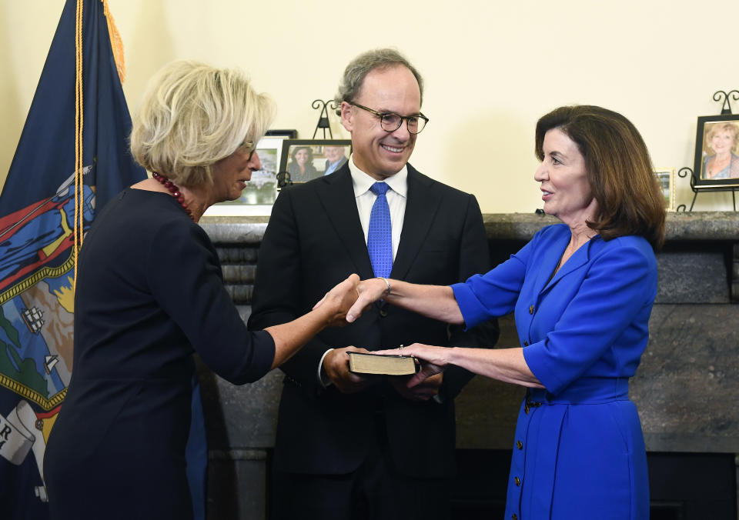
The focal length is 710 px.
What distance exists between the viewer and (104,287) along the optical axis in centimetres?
155

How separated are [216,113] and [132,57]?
173 centimetres

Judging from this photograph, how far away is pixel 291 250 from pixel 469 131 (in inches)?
46.7

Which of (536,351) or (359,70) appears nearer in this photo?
(536,351)

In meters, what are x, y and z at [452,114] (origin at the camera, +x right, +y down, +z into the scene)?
(0.35, -0.61, 2.99)

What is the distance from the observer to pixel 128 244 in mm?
1530

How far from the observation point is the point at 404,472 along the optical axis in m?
2.01

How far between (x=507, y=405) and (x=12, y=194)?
2.06 metres

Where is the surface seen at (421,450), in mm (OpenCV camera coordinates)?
(149, 546, 2035)

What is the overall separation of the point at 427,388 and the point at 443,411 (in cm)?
15

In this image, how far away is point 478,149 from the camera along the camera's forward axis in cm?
299

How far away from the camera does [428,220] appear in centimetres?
218

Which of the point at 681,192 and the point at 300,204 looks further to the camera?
the point at 681,192

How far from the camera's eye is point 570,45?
2.93 meters

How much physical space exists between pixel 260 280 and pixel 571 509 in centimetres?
106

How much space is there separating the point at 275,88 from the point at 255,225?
752 millimetres

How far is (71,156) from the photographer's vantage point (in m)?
2.73

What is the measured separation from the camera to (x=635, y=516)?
170cm

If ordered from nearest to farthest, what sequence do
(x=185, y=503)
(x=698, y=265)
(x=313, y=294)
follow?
(x=185, y=503)
(x=313, y=294)
(x=698, y=265)

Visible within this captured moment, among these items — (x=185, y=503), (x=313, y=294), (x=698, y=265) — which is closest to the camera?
(x=185, y=503)

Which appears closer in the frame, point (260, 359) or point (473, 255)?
point (260, 359)

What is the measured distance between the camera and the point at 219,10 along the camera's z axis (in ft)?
10.2

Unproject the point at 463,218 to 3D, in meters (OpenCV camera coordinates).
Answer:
(0.30, -0.13, 2.23)
